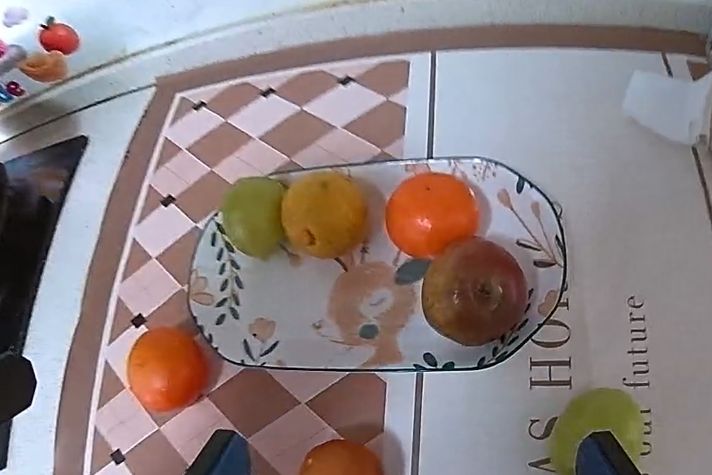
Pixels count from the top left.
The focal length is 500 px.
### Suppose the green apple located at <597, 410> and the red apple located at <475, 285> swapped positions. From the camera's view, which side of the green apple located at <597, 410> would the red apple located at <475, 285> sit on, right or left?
right

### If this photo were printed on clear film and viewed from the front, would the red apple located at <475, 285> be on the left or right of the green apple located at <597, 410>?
left

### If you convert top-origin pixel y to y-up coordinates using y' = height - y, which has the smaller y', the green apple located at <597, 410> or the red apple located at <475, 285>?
the green apple

